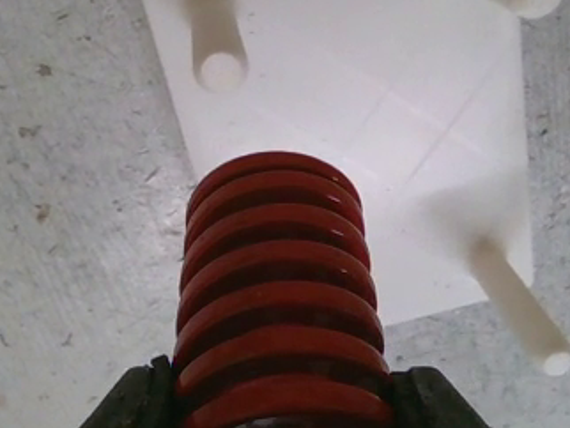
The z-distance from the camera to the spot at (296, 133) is 9 inches.
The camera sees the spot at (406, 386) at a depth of 4 inches.
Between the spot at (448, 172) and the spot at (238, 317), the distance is 7 inches.
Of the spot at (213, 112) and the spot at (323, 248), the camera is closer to the spot at (323, 248).
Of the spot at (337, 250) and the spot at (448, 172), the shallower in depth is the spot at (337, 250).
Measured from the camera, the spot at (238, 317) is 4 inches away.
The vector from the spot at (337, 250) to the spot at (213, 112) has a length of 6 inches.
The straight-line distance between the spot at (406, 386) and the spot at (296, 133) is 6 inches.
